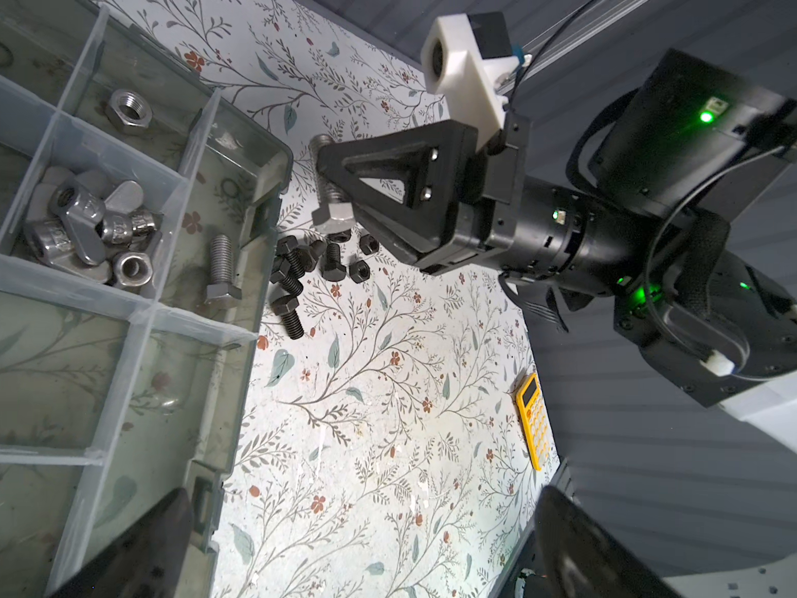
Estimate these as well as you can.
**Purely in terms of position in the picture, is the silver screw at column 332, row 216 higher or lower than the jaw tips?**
higher

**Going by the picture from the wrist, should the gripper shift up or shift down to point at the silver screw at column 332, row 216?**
up

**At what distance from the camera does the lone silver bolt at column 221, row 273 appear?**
25.3 cm

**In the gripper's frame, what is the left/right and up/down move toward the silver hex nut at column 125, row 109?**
16.0 cm left, 9.6 cm up

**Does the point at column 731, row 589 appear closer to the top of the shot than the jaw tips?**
no

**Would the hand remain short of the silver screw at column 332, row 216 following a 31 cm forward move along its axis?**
no

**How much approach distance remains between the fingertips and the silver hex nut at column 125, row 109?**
21.1 cm

